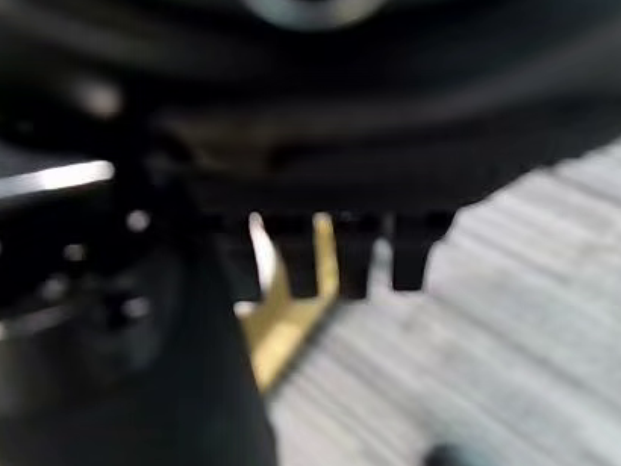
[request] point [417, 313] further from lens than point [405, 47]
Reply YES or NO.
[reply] YES
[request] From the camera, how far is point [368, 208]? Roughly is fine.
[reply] Approximately 7 cm
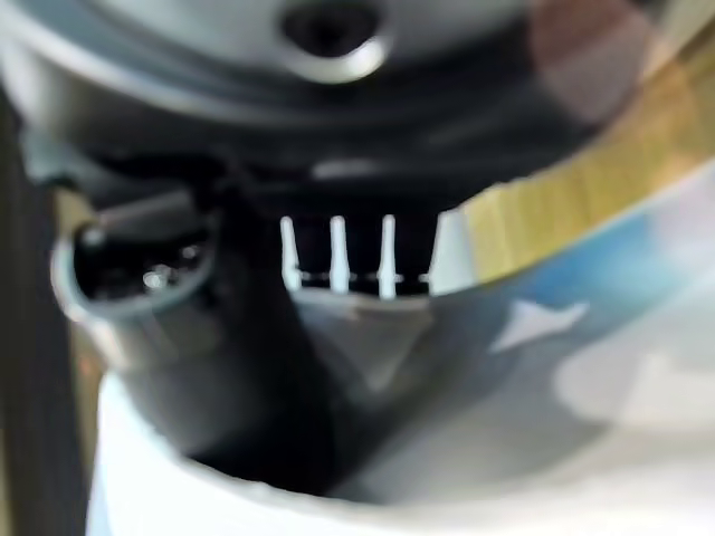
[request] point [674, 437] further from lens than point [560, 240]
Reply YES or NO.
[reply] NO
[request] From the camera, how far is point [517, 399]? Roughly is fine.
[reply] Approximately 10 cm
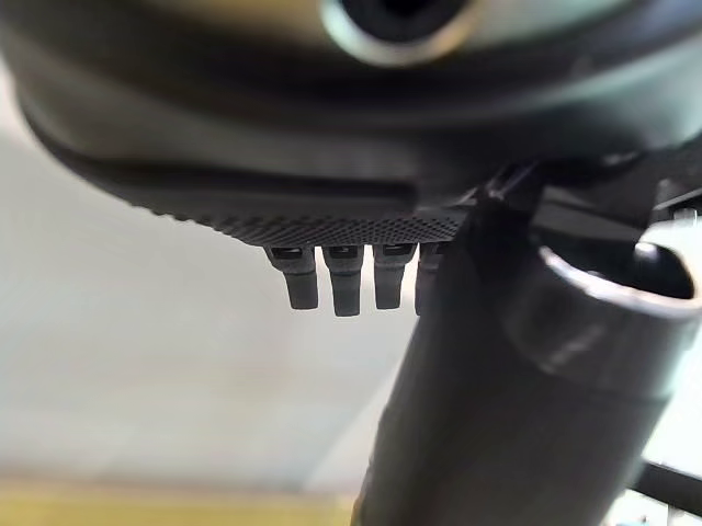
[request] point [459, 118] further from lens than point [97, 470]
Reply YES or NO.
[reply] NO
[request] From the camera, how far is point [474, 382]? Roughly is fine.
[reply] Approximately 6 cm
